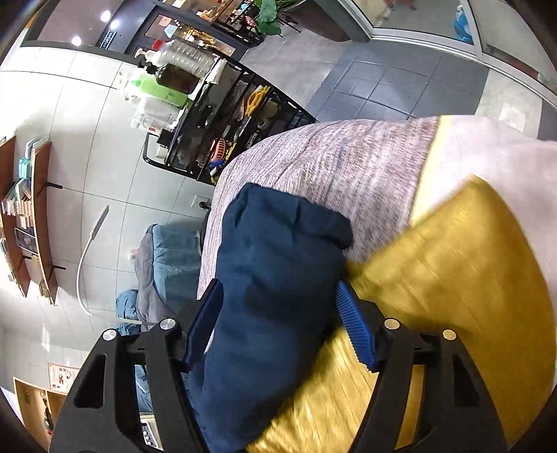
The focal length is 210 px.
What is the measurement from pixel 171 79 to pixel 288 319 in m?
0.62

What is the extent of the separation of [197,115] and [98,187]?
0.91 m

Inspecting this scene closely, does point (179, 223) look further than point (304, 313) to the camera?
Yes

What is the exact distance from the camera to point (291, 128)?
1.934ft

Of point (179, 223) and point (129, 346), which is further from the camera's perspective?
point (179, 223)

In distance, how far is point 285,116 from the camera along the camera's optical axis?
55.6 cm

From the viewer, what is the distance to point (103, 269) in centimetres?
116.8

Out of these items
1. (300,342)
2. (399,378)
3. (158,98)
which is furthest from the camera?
(158,98)

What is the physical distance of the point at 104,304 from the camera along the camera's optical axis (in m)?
1.33

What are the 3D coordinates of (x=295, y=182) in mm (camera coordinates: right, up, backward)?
(19, 47, -217)

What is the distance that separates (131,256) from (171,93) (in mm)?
1202

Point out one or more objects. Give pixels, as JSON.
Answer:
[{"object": "gold fabric", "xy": [453, 296]}, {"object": "pale knit cover", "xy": [330, 163]}, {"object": "black wire shelf", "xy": [226, 118]}]

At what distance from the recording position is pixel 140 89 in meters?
0.43

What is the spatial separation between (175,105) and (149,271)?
0.74 meters

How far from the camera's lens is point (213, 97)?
438mm

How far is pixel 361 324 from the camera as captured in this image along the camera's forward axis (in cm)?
7.7

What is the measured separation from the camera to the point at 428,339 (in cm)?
6.2

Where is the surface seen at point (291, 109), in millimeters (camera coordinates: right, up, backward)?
(39, 340, -549)
